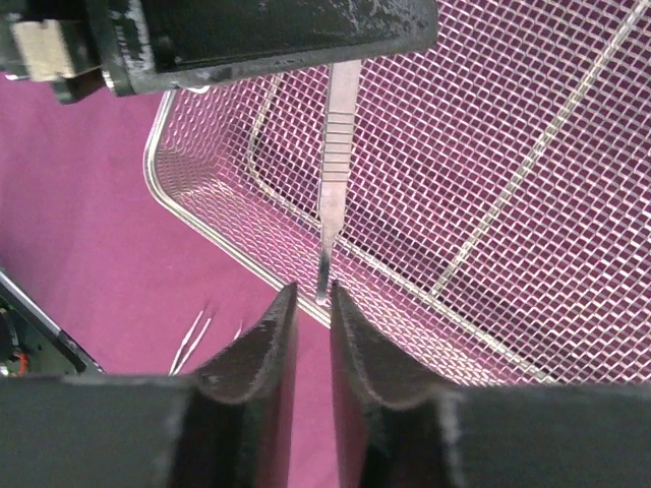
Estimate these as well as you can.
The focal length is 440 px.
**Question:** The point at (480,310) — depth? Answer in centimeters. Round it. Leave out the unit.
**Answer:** 26

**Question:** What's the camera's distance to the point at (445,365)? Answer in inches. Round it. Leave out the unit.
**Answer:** 10

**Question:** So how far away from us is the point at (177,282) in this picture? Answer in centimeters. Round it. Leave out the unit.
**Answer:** 35

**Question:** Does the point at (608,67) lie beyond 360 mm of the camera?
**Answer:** No

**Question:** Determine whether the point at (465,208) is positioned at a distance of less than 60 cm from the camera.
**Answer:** Yes

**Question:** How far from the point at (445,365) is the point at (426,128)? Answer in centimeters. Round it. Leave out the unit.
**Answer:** 13

